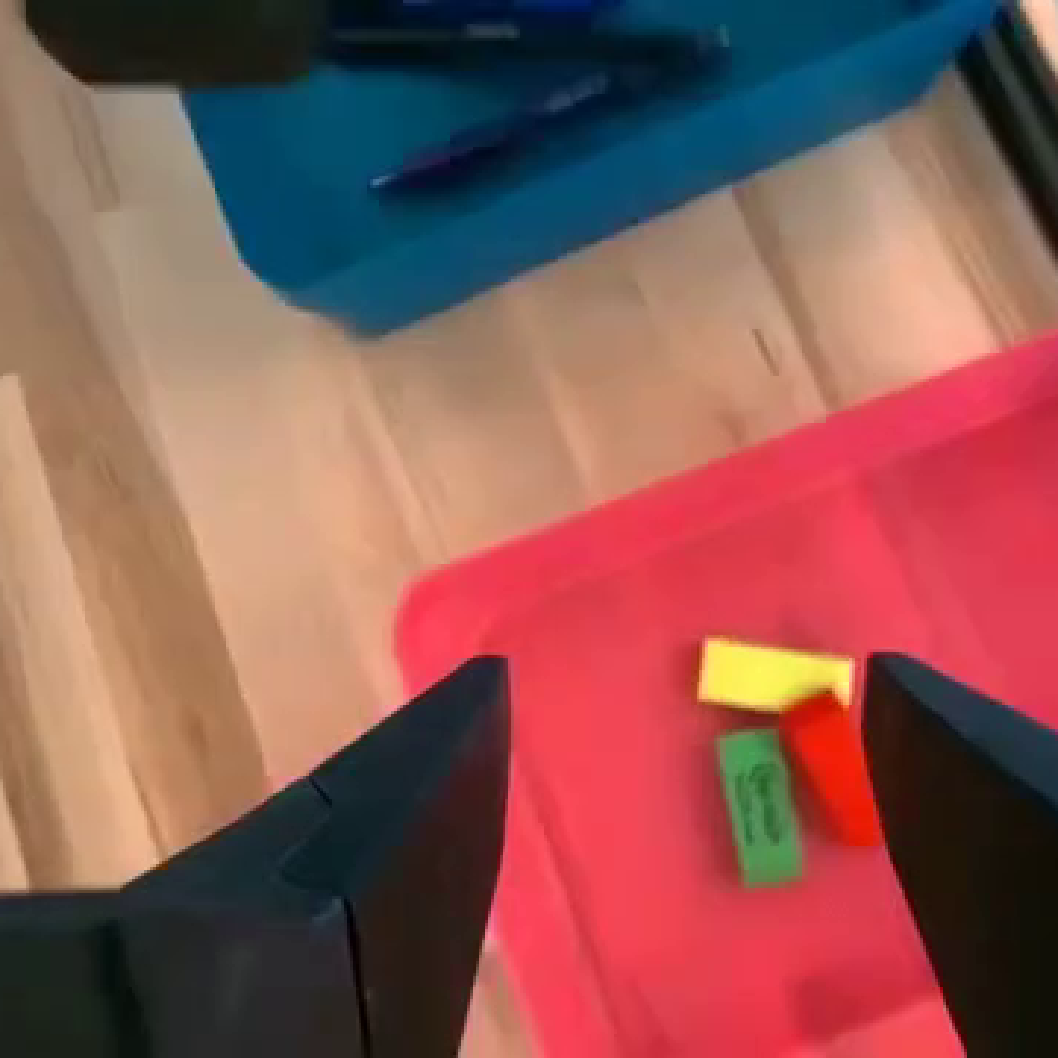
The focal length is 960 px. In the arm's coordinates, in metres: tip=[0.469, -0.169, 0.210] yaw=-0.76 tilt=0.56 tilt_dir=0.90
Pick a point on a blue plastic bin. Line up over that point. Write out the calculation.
Blue plastic bin: pixel (371, 260)
Going straight down, the gripper lands at: (678, 714)
Error right in the picture: about -0.090 m
Error up in the picture: about 0.132 m
Picture right, in the arm's axes = (cos(yaw), sin(yaw)) = (cos(-0.76), sin(-0.76)) = (0.725, -0.689)
Picture up, in the arm's axes = (-sin(yaw), cos(yaw)) = (0.689, 0.725)
Move = error right * picture right + error up * picture up = -0.090 * (0.725, -0.689) + 0.132 * (0.689, 0.725) = (0.026, 0.158) m
Target = tip + move = (0.469, -0.169) + (0.026, 0.158) = (0.495, -0.011) m
Length of the move = sqrt(0.026^2 + 0.158^2) = 0.160 m
Lined up before moving (within 0.02 m)? 0.160 >= 0.02, so no
